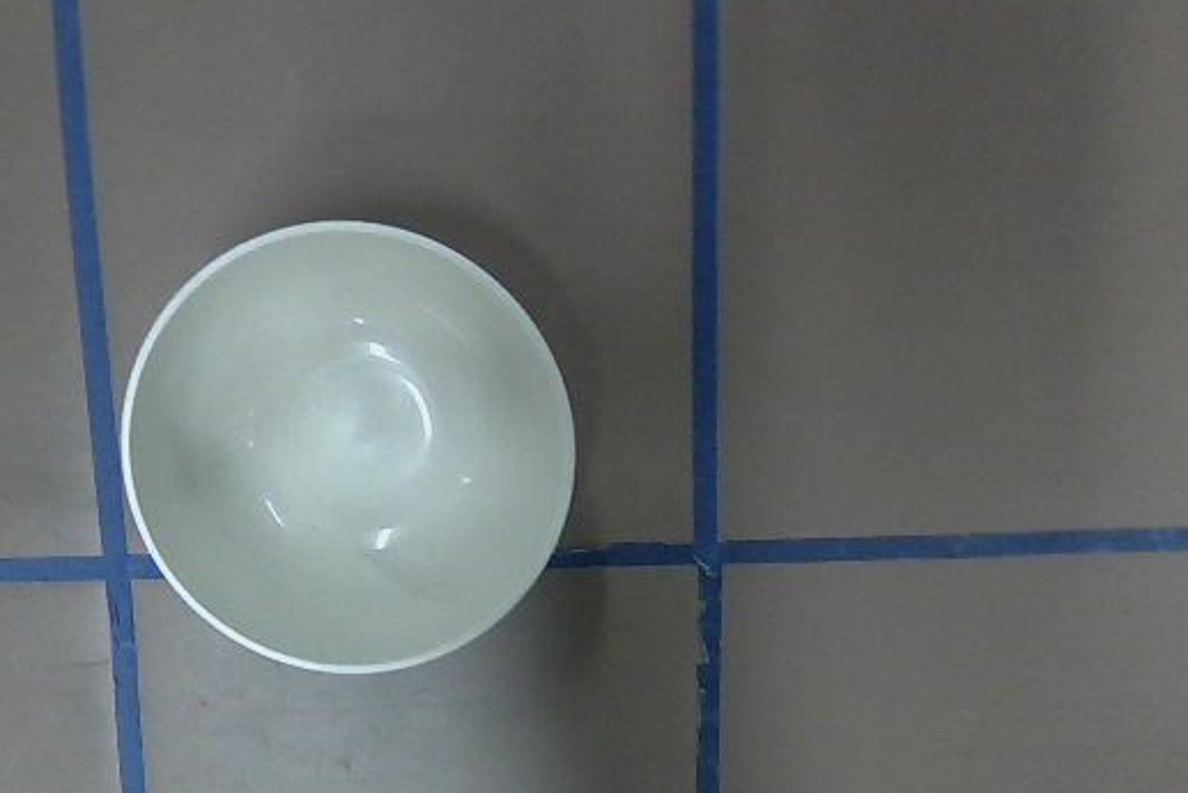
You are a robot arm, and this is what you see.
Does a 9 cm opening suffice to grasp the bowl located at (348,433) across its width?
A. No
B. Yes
A. No
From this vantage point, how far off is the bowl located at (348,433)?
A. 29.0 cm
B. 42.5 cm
B. 42.5 cm
